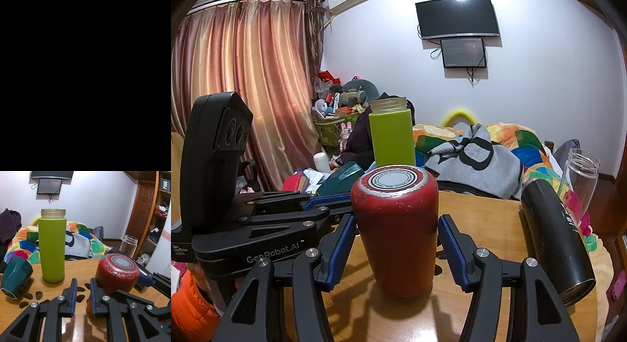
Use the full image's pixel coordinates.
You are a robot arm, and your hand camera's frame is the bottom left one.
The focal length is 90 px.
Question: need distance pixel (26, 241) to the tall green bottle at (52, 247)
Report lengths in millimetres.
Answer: 549 mm.

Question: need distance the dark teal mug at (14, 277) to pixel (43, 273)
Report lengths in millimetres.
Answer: 81 mm.

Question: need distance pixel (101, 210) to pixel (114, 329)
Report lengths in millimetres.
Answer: 2073 mm.

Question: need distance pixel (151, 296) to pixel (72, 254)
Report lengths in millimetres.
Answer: 386 mm.

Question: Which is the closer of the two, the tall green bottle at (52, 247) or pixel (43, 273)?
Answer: The tall green bottle at (52, 247).

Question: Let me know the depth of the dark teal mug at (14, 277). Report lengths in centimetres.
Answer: 14.0 cm.

